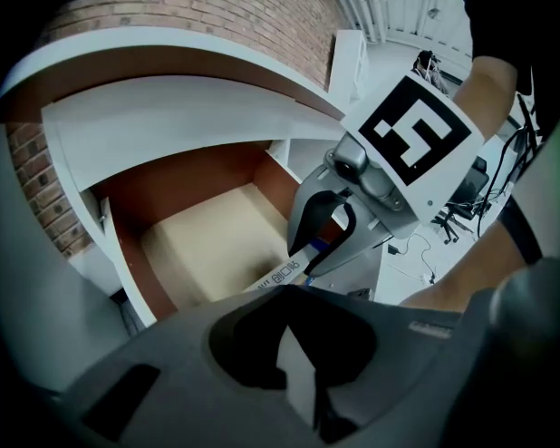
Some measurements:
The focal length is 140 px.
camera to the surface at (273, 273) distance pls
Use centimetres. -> around 13.8cm
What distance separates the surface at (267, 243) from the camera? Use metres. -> around 0.283m
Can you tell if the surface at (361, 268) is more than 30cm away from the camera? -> no
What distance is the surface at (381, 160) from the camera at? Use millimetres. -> around 73mm
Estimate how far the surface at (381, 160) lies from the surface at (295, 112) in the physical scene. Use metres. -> around 0.234m
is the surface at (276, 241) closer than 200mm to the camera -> no
